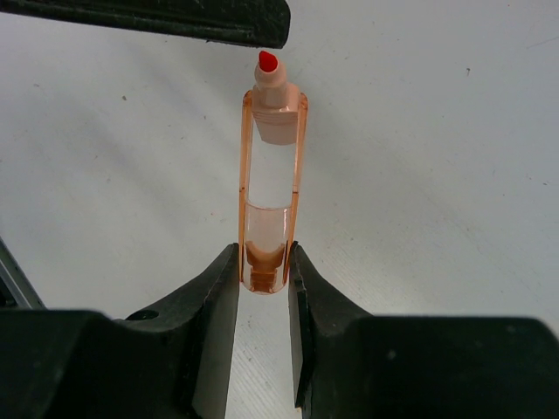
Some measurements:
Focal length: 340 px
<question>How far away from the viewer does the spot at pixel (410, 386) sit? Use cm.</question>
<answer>About 3.0 cm.</answer>
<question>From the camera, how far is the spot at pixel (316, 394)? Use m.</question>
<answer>About 0.068 m.</answer>
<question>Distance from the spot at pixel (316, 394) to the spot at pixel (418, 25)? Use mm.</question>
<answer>About 460 mm.</answer>
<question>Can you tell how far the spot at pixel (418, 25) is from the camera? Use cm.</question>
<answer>About 40.8 cm.</answer>
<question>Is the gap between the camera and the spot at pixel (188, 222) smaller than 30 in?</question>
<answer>Yep.</answer>
